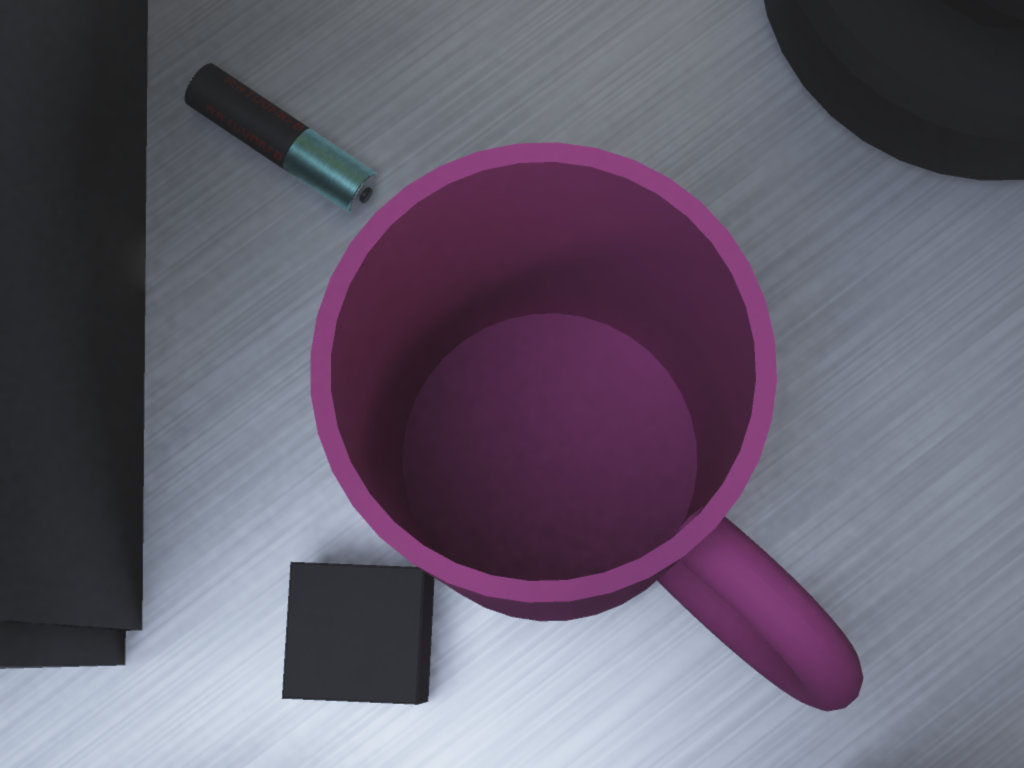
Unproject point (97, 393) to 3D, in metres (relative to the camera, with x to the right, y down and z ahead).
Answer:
(-0.079, 0.002, 0.324)

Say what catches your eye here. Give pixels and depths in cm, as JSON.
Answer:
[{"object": "cube", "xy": [358, 633], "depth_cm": 32.6}, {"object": "battery", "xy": [280, 138], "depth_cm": 35.9}]

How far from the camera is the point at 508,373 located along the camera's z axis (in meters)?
0.356

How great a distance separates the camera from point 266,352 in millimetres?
362

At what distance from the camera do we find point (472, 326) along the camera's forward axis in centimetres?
34.9

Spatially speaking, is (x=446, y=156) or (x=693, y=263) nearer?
(x=693, y=263)

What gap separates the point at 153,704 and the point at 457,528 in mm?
73

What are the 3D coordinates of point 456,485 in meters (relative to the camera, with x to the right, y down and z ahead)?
(-0.012, 0.021, 0.352)

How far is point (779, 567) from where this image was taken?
256 millimetres

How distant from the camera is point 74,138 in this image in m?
0.314

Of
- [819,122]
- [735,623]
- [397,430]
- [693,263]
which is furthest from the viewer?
[819,122]

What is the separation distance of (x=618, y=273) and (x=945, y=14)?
8.8 centimetres

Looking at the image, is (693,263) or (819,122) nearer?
(693,263)

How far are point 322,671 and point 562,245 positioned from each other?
9.5cm

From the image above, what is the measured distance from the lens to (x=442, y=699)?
34.9cm

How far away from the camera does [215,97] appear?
14.21 inches

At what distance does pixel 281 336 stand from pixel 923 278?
13.7cm

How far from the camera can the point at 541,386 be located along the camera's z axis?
355mm
